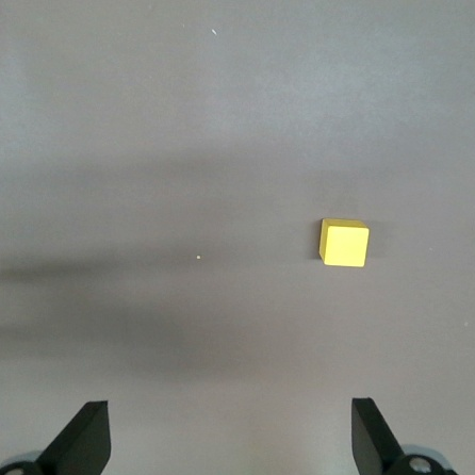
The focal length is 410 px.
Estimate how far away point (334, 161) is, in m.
0.516
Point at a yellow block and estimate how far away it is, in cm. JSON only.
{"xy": [344, 240], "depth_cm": 49.5}
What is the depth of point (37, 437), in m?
0.654
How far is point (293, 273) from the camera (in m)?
0.562
